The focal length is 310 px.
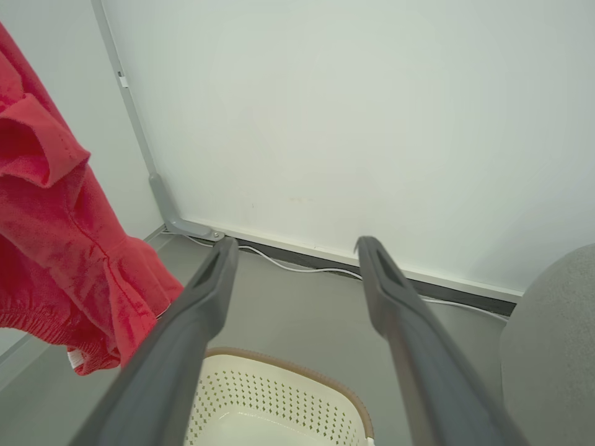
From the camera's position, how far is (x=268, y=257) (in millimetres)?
798

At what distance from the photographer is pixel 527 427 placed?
32.9cm

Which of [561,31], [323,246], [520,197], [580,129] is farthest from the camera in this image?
[323,246]

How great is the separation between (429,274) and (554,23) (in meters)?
0.456

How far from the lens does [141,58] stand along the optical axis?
630mm

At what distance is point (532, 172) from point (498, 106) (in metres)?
0.121

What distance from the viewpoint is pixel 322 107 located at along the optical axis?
0.553 meters

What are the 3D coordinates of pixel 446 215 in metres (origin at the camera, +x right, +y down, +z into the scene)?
(0.277, -0.013, 0.577)

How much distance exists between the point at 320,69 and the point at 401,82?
13.5 centimetres

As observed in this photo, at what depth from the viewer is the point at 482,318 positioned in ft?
2.034

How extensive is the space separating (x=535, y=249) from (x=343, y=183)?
36.1 centimetres

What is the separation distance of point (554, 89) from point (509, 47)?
0.086 metres

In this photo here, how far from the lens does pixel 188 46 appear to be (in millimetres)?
580

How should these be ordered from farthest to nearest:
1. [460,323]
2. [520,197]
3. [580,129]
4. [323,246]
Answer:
[323,246] > [460,323] > [520,197] > [580,129]

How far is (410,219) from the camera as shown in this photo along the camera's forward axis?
609 mm

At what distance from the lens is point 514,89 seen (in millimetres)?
435

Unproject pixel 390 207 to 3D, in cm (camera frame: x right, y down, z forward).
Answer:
(18.4, -3.1, 61.1)

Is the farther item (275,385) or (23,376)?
(23,376)

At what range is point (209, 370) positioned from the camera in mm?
450

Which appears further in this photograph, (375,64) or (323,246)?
(323,246)

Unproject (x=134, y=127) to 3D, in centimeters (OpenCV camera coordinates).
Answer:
(-38.9, -22.7, 70.9)

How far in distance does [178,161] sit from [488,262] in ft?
2.360

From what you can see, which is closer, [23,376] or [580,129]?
[580,129]
